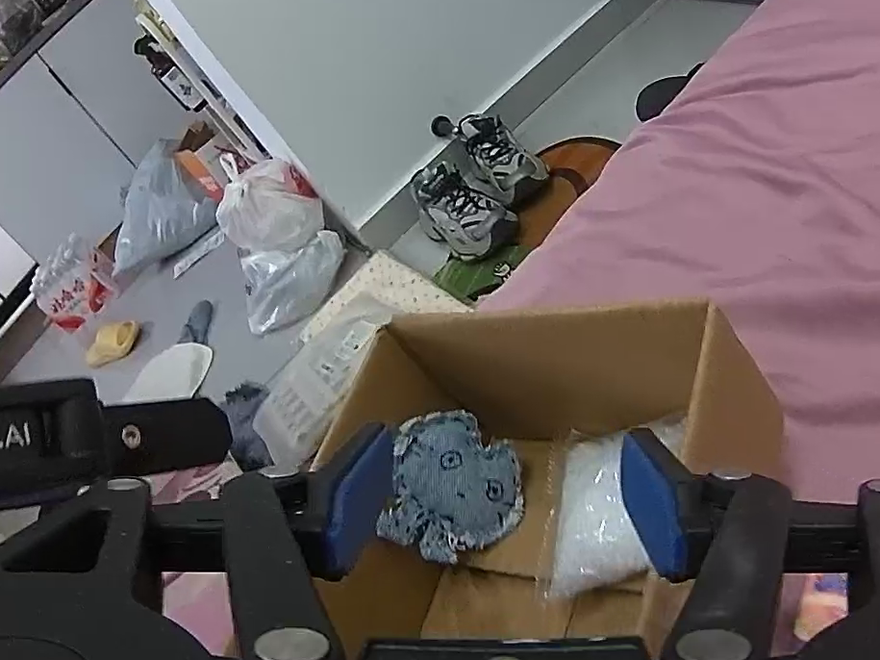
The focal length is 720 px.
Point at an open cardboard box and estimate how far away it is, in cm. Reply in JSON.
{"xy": [750, 394], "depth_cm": 23.1}
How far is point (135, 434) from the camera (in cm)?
13.5
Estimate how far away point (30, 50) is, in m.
1.832
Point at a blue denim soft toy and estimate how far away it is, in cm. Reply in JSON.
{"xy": [454, 488], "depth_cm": 29.7}
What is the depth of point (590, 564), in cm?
25.1
